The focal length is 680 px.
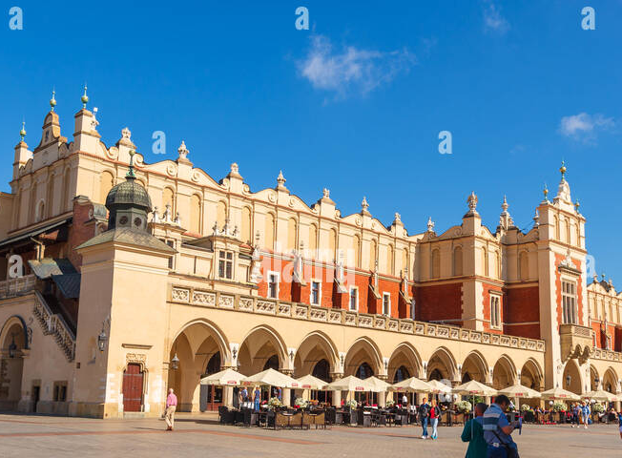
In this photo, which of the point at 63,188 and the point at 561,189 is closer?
the point at 63,188

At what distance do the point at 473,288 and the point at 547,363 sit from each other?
26.9 ft

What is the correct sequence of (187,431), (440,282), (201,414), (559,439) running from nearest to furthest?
(187,431) → (559,439) → (201,414) → (440,282)

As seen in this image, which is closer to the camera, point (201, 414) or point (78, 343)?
point (78, 343)

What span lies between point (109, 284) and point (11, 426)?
7779mm

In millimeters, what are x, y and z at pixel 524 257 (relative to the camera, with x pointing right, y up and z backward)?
(17829, -2475, -57300)

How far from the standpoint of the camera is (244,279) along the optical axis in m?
41.6

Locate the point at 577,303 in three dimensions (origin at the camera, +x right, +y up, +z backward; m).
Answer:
(22.10, -6.30, -56.37)

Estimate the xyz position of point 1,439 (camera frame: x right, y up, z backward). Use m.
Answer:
(-8.16, -5.54, -17.32)

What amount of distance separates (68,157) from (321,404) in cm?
2050

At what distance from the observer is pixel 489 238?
2262 inches

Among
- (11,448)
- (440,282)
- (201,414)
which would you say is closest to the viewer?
(11,448)

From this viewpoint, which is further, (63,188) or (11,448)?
(63,188)

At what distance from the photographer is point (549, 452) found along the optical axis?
66.5 ft

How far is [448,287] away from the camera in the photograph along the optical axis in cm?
5545

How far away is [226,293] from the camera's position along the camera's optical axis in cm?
3431

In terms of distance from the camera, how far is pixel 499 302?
5606 centimetres

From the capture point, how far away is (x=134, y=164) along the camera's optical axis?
4118 cm

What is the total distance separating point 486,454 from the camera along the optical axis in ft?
30.1

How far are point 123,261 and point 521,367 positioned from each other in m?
33.9

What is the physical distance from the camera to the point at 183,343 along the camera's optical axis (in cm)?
3695

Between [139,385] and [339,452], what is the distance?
1399cm

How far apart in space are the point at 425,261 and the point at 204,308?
97.1 feet
